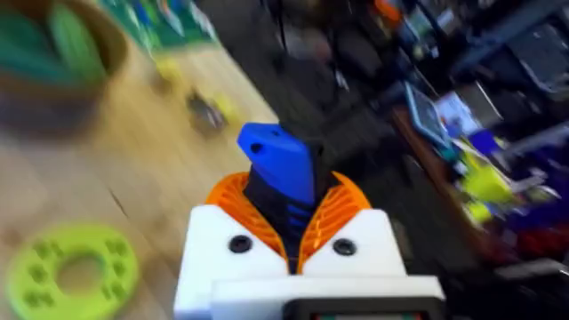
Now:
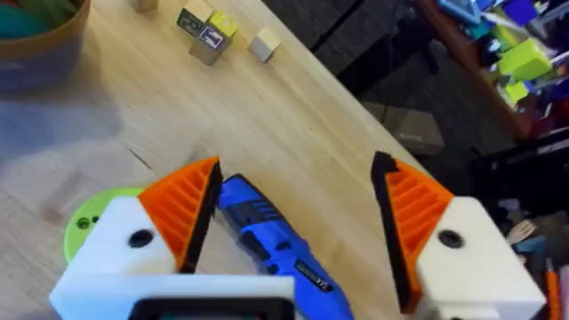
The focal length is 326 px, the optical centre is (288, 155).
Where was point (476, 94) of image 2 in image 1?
[446, 212]
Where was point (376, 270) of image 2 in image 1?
out of view
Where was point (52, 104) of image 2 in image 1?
[55, 144]
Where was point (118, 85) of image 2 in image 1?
[119, 139]
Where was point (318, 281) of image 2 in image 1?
out of view
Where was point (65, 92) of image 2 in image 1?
[71, 135]
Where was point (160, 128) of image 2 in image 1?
[146, 183]
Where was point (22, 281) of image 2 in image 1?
out of view
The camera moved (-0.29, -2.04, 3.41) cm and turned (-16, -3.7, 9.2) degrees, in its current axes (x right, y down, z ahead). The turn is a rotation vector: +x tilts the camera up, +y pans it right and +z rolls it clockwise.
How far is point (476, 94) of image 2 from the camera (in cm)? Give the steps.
Same point in image 1: (446, 212)
Lens distortion: small
Corrected for the turn = (446, 212) rotated by (16, 3.7, -9.2) degrees = (473, 92)
Parallax in x = 473 - 476 = -3 px, too small to triangulate
Depth by eye ~ 299.7 cm
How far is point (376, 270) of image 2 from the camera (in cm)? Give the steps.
Same point in image 1: out of view, so can't triangulate
Depth by eye ~ 43.3 cm
